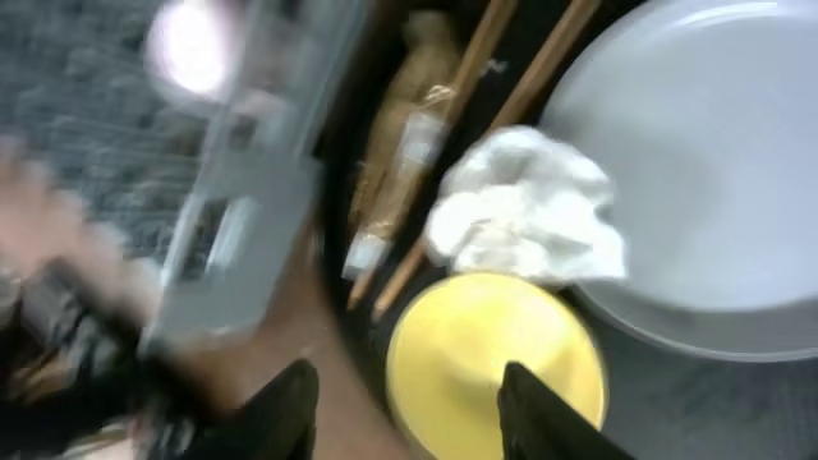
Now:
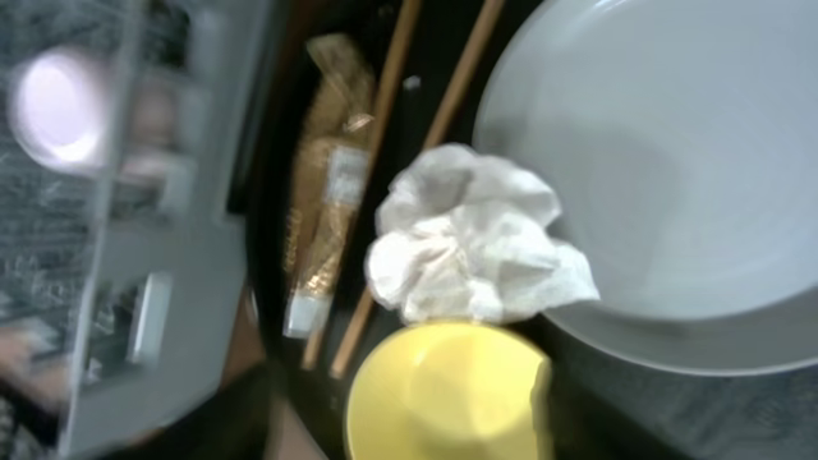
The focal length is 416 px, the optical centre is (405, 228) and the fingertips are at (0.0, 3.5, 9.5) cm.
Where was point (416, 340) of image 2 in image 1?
[466, 286]
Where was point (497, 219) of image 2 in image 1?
[555, 195]
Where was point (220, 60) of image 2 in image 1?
[328, 16]
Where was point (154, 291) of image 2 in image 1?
[238, 212]
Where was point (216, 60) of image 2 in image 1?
[324, 15]
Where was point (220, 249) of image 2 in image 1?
[294, 186]
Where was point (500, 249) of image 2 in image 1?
[551, 222]
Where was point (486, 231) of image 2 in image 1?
[543, 204]
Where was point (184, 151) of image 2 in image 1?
[282, 93]
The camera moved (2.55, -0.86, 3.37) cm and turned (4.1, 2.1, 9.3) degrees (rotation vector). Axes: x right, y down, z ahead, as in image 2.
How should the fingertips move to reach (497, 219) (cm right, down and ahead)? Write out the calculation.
Match in image 1: (555, 195)
Lens distortion: small
With the camera's turn undone = (555, 195) rotated by (-4.1, -2.1, -9.3) degrees = (533, 203)
Parallax in x = 533 - 497 = 36 px
Pixels from centre = 533 - 405 = 128 px
Depth = (focal length * move right - pixels from centre * move ahead) / parallax = (416 * 2.55 - 128 * 3.37) / 36 = (1060.8 - 431.36) / 36 = 629.44 / 36 = 17.5 cm
Right of the camera = (x - centre x) * depth / focal length = (497 - 405) * 17.5 / 416 = 3.9 cm
Down from the camera = (y - centre y) * depth / focal length = (219 - 228) * 17.5 / 416 = -0.4 cm
Offset = (right, down, depth) - fingertips = (3.9, -0.4, 17.5) - (0.0, 3.5, 9.5) = (3.9, -3.9, 8.0) cm
If I closed now, would that point be between the fingertips? no
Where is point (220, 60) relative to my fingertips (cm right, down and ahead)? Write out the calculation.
Match in image 1: (328, 16)
Lens distortion: small
With the camera's turn undone = (328, 16) rotated by (-4.1, -2.1, -9.3) degrees = (285, 66)
Parallax in x = 285 - 220 = 65 px
Pixels from centre = 285 - 405 = -120 px
Depth = (focal length * move right - pixels from centre * move ahead) / parallax = (416 * 2.55 - (-120) * 3.37) / 65 = (1060.8 - (-404.4)) / 65 = 1465.2 / 65 = 22.5 cm
Right of the camera = (x - centre x) * depth / focal length = (220 - 405) * 22.5 / 416 = -10.0 cm
Down from the camera = (y - centre y) * depth / focal length = (60 - 228) * 22.5 / 416 = -9.1 cm
Offset = (right, down, depth) - fingertips = (-10.0, -9.1, 22.5) - (0.0, 3.5, 9.5) = (-10.0, -12.6, 13.0) cm
If I closed now, would that point be between the fingertips? no
